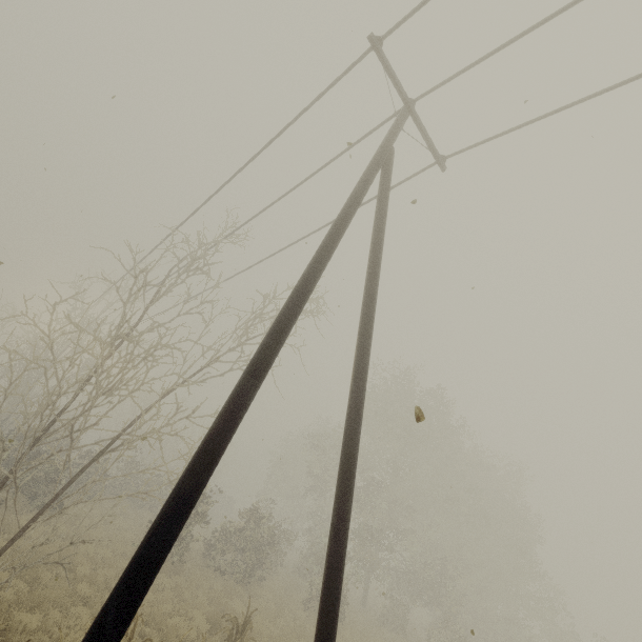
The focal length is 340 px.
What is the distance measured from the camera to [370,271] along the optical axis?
5.52 metres

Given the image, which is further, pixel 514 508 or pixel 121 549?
pixel 514 508

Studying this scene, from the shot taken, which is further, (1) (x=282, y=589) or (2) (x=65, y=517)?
(1) (x=282, y=589)

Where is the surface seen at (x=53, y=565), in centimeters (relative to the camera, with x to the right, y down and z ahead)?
(-867, 792, 1076)

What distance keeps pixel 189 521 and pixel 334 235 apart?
16.2 meters

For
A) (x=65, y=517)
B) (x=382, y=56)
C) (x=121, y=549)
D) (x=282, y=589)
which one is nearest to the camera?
(x=382, y=56)

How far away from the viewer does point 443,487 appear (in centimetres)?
2618

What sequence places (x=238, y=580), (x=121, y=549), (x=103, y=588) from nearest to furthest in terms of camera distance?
(x=103, y=588) → (x=121, y=549) → (x=238, y=580)

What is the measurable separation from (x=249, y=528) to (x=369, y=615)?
435 inches

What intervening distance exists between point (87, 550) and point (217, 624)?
5663 mm

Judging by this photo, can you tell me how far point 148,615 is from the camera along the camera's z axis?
985 centimetres

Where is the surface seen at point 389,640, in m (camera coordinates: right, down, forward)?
(3.96, 18.29, 19.08)

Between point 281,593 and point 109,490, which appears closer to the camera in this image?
point 281,593

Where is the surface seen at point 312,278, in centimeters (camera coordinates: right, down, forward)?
(-12, -57, 451)

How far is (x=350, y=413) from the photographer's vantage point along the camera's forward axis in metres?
4.78

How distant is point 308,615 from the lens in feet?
57.1

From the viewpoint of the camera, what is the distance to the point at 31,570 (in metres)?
9.89

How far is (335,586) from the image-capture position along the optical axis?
4090 mm

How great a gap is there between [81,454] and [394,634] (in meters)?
21.2

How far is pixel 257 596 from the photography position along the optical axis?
1630 cm

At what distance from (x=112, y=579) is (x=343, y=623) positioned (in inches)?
515

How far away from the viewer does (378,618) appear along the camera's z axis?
21.3 m

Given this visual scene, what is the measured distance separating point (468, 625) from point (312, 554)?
41.9ft
